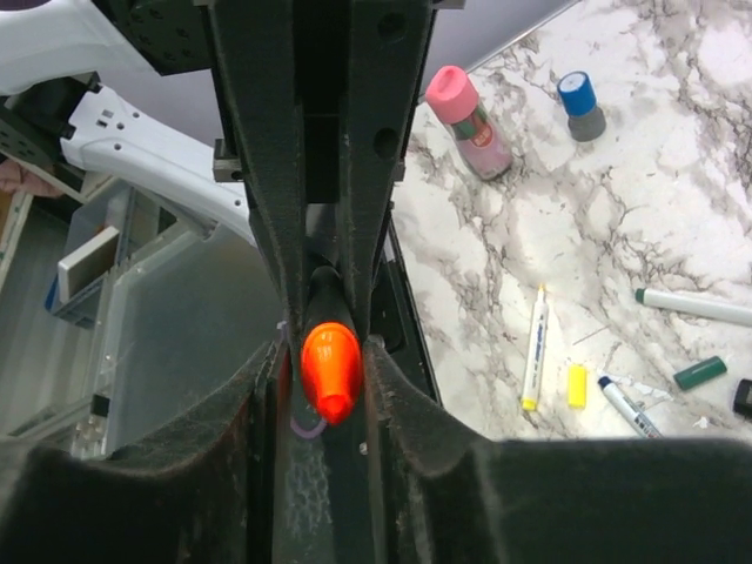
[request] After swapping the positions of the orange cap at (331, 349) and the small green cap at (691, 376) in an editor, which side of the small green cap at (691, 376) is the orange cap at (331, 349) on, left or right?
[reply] right
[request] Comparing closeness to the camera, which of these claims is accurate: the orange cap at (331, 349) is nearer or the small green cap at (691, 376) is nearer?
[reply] the orange cap is nearer
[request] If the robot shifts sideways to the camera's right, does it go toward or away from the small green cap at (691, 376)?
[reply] toward
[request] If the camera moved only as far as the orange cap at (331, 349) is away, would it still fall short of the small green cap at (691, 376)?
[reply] yes
